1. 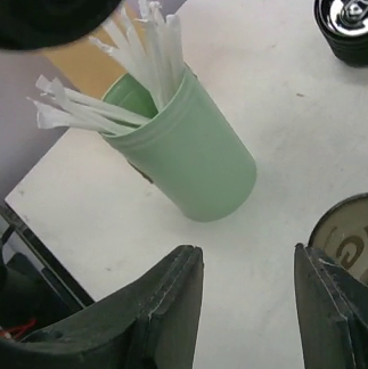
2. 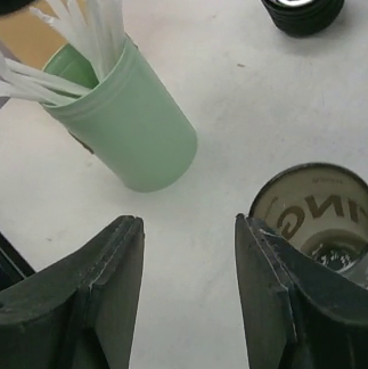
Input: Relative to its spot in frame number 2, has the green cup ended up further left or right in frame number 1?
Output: right
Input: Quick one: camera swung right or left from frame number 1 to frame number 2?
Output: right
